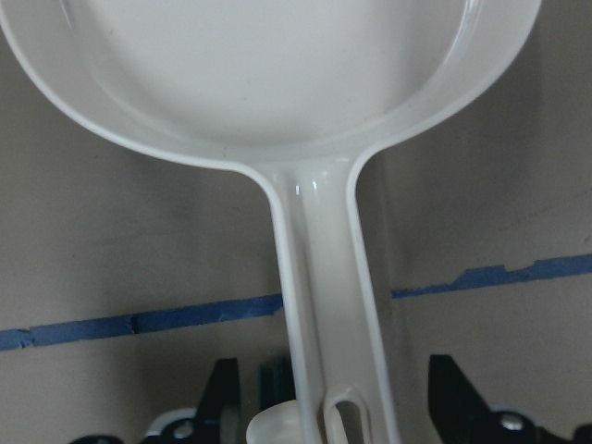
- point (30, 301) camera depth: 209 mm
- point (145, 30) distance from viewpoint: 205 mm
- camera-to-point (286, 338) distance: 216 mm
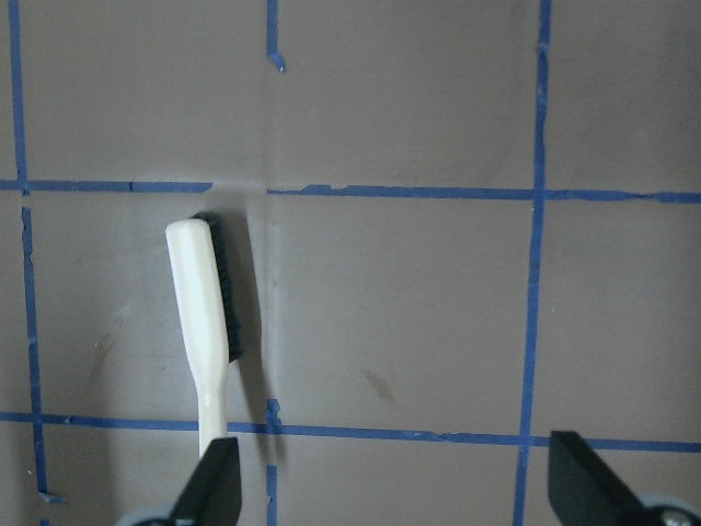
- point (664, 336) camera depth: 432 mm
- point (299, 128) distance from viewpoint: 401 mm
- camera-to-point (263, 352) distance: 446 mm
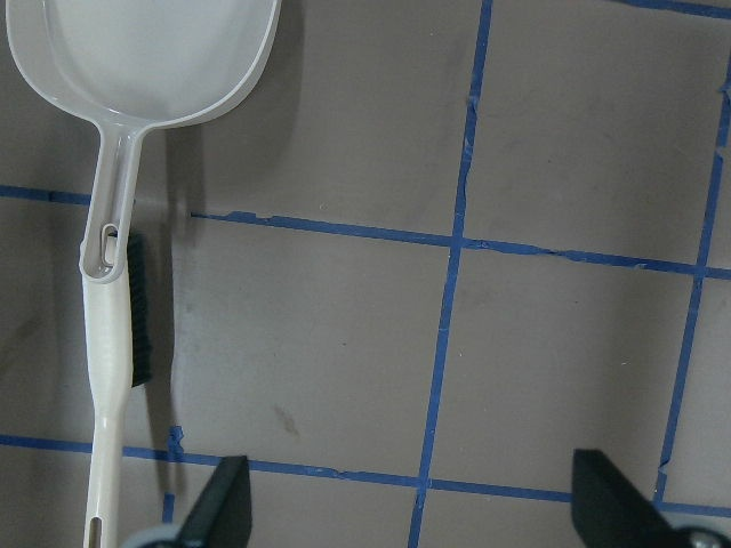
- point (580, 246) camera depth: 505 mm
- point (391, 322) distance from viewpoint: 509 mm
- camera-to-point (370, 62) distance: 484 mm
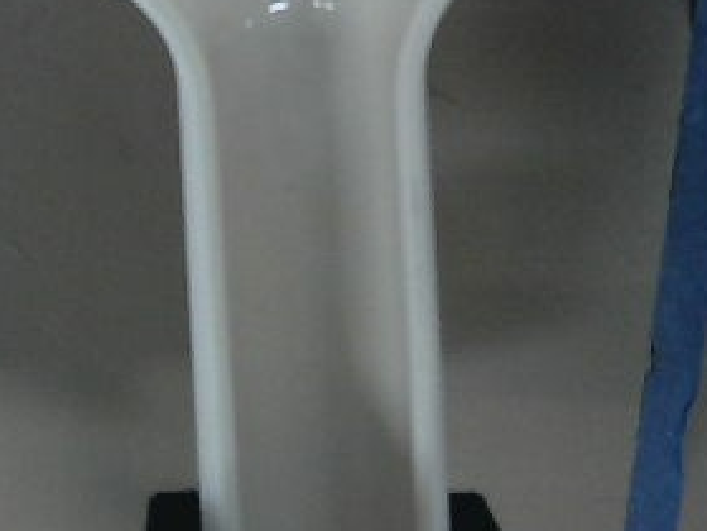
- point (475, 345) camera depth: 221 mm
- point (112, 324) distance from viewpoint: 215 mm
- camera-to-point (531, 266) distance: 218 mm
